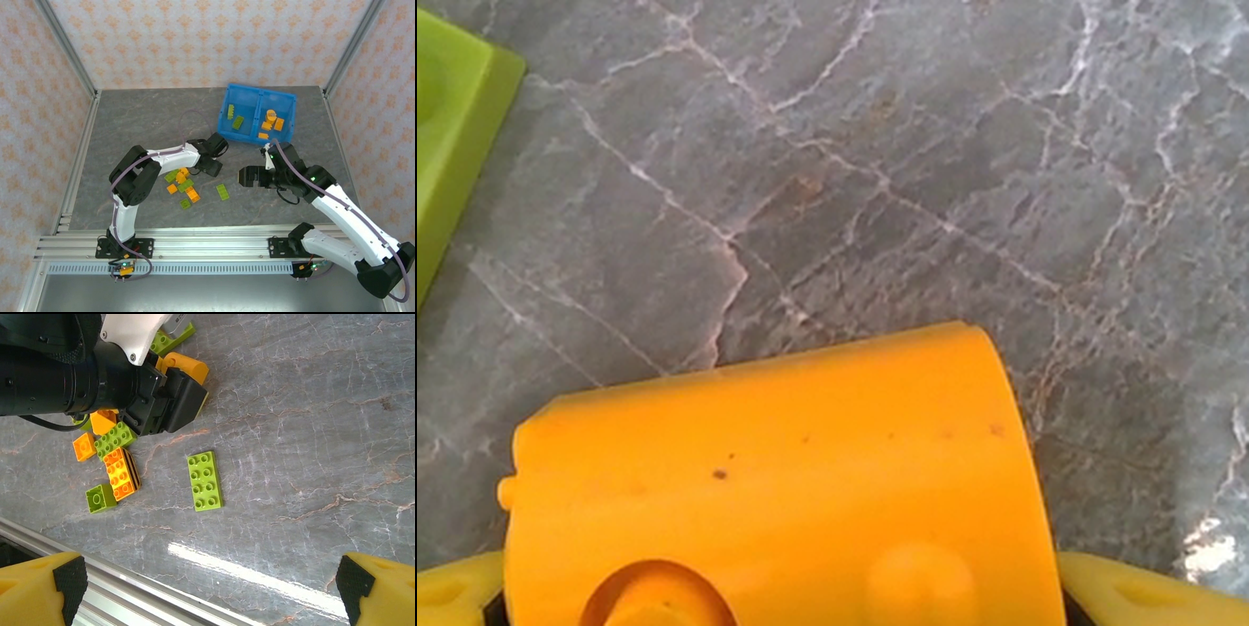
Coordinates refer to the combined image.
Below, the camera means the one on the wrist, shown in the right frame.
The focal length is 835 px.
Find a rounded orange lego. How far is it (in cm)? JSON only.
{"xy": [775, 557], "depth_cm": 6.5}
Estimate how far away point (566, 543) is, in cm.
6.8
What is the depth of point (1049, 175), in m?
0.09
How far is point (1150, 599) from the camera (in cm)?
7.8
